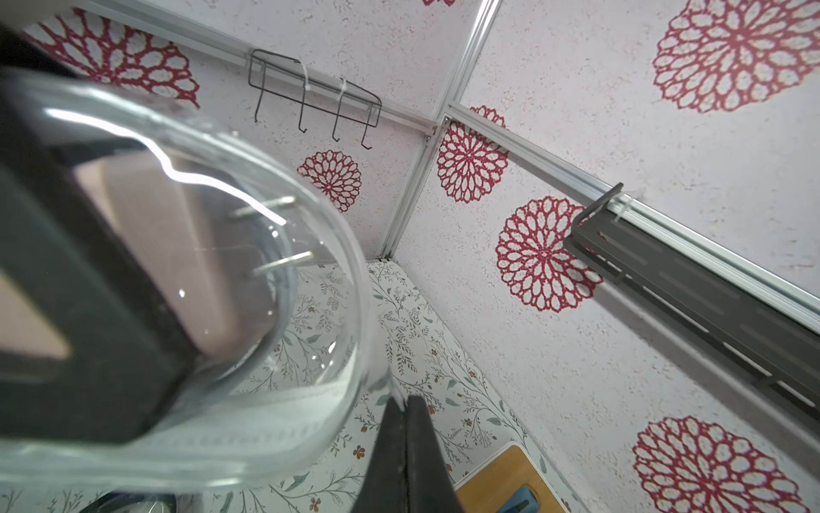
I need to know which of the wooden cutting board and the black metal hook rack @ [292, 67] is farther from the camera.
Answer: I think the black metal hook rack.
